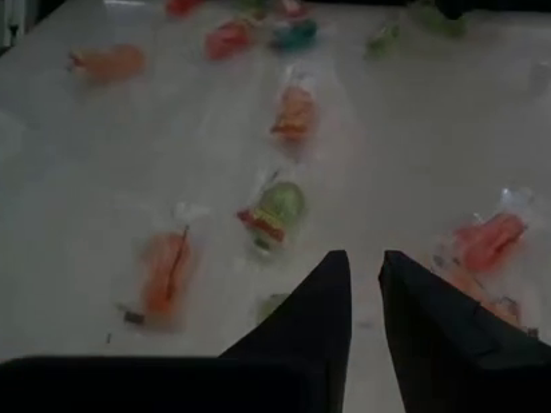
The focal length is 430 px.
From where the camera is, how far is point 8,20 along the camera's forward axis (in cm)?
42.7

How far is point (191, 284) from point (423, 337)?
6.77 inches

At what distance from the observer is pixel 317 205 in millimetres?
259

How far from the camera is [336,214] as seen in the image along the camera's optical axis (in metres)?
0.253

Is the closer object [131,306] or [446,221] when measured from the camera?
[131,306]

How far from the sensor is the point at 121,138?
311 mm

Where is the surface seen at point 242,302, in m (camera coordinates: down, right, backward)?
(0.047, -0.015, -0.219)

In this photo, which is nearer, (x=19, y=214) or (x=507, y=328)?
(x=507, y=328)

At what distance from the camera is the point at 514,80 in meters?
0.334

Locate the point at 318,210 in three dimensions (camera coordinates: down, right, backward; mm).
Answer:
(2, 26, -255)

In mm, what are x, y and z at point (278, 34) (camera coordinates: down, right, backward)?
(-159, 4, -396)

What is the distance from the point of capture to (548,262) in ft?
0.716

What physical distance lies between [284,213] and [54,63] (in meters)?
0.265

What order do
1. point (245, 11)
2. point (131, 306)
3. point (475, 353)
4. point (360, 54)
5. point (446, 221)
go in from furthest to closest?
point (245, 11) > point (360, 54) > point (446, 221) > point (131, 306) > point (475, 353)

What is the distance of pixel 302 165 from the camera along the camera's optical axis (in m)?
0.283

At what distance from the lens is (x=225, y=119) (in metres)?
0.319

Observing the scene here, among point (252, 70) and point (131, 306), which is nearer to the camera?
point (131, 306)

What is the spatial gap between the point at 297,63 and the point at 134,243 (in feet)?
0.684

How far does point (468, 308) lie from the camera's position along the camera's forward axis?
7.0 centimetres

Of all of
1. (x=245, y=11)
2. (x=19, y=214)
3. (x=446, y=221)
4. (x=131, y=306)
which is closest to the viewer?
(x=131, y=306)

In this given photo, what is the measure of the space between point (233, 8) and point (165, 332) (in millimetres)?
346

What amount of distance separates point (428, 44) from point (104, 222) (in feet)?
1.008

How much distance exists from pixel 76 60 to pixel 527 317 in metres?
0.357
